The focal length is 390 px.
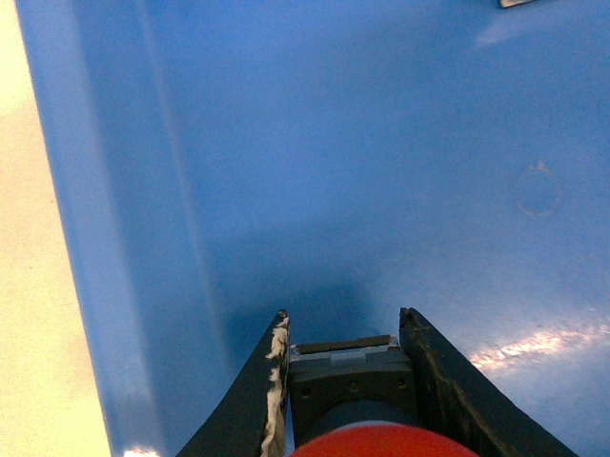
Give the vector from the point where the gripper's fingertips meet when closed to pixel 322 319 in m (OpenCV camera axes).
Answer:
(-0.006, 0.004, 0.026)

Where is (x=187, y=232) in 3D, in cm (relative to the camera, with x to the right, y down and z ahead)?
(-4.1, -0.2, 12.5)

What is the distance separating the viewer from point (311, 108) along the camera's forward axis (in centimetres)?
13.5

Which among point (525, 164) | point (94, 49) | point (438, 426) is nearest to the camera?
point (438, 426)

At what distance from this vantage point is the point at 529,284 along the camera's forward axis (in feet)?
0.418

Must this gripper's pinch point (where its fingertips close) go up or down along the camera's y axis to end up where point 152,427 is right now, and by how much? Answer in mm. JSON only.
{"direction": "down", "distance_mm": 21}

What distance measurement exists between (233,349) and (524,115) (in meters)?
0.128

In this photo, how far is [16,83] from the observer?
0.137 m

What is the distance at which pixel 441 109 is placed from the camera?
0.442 ft

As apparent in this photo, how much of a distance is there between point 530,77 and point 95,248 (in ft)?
0.489

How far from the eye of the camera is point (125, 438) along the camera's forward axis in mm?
85

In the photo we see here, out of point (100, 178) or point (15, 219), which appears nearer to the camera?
point (100, 178)

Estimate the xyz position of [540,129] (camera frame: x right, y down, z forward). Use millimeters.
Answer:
(79, -38, 134)

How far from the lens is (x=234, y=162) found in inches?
5.20

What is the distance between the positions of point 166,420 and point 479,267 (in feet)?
0.339

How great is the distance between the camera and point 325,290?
0.127 meters

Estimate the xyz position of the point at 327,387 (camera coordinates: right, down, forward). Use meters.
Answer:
(0.003, 0.032, 0.083)

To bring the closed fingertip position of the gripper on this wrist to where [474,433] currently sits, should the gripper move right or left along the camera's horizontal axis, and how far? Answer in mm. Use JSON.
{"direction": "right", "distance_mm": 18}

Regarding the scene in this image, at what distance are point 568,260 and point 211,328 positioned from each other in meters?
0.120

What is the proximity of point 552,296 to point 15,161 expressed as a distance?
0.625 feet

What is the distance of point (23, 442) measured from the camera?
0.399 feet

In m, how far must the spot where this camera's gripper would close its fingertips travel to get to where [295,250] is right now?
0.037

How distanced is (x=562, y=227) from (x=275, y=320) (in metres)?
0.105

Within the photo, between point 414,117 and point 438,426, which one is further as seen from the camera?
point 414,117

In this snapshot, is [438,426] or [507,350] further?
[507,350]

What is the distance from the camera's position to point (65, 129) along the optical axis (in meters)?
0.095

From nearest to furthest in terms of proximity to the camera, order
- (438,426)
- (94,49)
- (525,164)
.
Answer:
(438,426) → (94,49) → (525,164)
